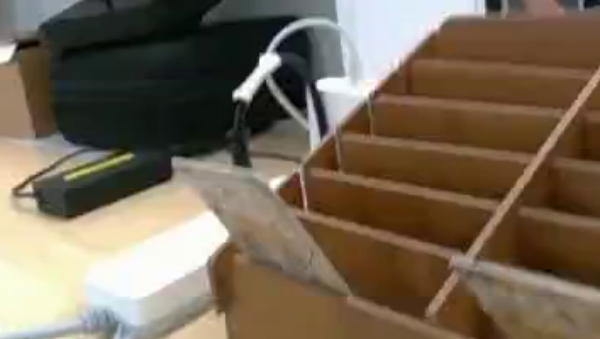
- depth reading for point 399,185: 0.26 m.
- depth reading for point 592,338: 0.15 m.
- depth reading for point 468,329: 0.21 m.
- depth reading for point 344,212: 0.28 m.
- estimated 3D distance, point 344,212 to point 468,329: 0.08 m.
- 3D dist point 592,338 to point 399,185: 0.12 m.
